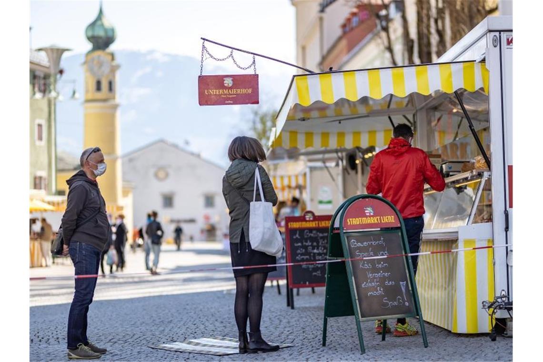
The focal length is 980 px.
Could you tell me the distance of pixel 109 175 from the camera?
77.6 metres

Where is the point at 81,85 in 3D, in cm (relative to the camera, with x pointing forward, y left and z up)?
(7425, 1448, 730)

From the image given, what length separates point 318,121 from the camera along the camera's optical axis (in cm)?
1370

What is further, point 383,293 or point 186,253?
point 186,253

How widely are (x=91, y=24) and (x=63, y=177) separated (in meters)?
12.6

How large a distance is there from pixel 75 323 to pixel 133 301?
316 inches

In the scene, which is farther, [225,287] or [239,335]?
[225,287]

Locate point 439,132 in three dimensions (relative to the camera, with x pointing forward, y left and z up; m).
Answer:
(12.29, -2.11, 0.61)

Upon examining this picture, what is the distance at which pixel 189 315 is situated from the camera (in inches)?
498

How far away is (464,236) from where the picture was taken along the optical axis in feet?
28.9

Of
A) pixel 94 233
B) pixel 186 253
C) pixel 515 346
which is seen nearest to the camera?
pixel 515 346

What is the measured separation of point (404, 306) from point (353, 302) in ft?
1.77

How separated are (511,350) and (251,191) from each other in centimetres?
249

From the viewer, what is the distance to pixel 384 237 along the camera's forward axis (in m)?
8.42

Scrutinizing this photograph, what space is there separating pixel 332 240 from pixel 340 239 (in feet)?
0.69

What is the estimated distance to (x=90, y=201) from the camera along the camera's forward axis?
330 inches

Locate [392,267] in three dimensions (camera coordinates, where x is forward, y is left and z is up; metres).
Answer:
(8.38, -1.04, -0.75)

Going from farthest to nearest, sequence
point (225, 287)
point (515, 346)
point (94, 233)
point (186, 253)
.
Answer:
1. point (186, 253)
2. point (225, 287)
3. point (94, 233)
4. point (515, 346)

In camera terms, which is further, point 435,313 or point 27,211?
point 435,313

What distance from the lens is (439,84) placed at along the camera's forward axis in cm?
910

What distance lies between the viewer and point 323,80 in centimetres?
901

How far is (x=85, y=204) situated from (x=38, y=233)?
97.6ft

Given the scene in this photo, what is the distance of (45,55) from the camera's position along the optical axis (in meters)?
58.0
